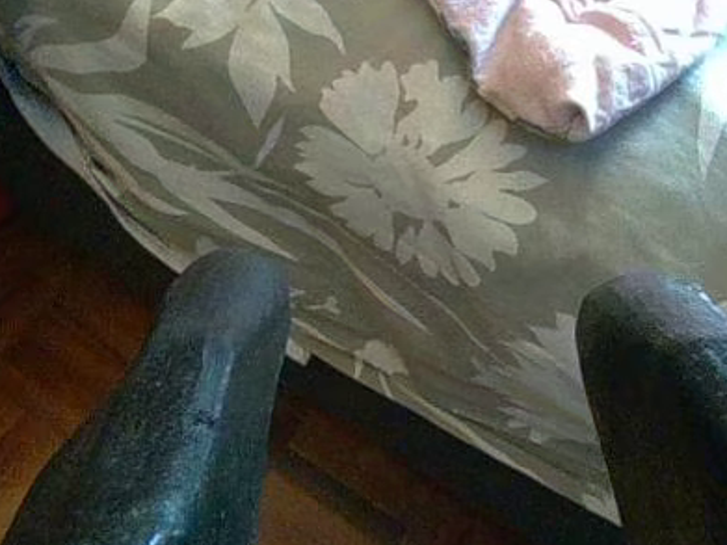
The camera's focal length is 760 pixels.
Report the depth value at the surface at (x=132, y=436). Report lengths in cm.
6.3 cm.
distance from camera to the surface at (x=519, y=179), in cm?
29.9 cm.
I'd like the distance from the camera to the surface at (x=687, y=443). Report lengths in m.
0.071 m.
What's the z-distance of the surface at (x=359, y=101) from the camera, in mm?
310 mm.
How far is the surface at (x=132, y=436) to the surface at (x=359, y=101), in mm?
262 mm.
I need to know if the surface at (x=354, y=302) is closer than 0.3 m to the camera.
No.
